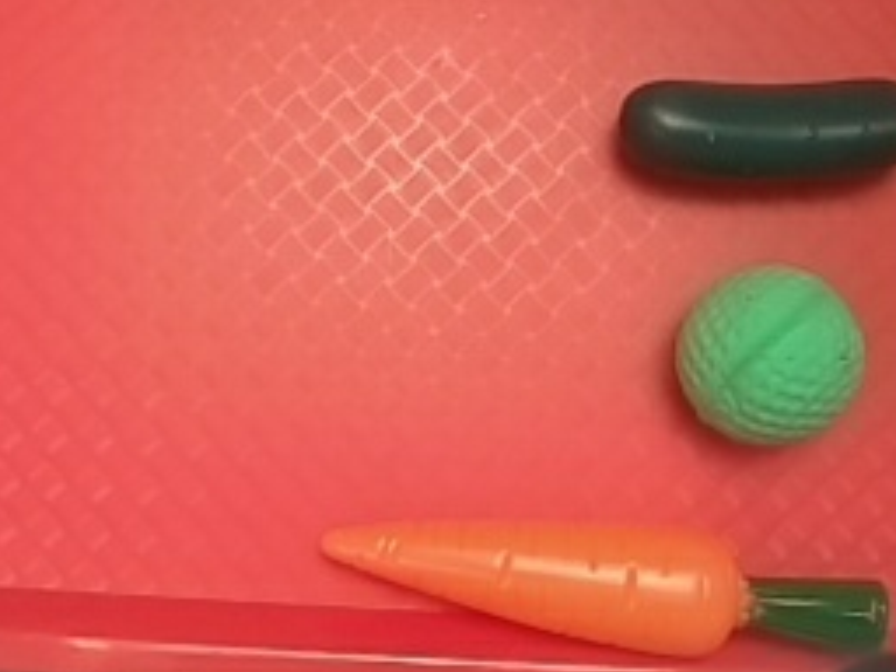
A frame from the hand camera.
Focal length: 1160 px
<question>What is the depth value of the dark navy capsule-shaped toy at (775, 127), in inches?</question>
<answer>10.7 inches</answer>
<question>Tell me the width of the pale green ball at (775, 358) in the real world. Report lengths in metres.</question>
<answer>0.041 metres</answer>
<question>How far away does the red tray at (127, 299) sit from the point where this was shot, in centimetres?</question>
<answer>29.5 centimetres</answer>
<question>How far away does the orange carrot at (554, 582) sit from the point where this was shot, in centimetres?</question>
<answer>26.6 centimetres</answer>
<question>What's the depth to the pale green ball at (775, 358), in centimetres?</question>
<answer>25.2 centimetres</answer>
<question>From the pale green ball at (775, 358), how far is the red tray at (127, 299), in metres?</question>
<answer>0.156 metres</answer>
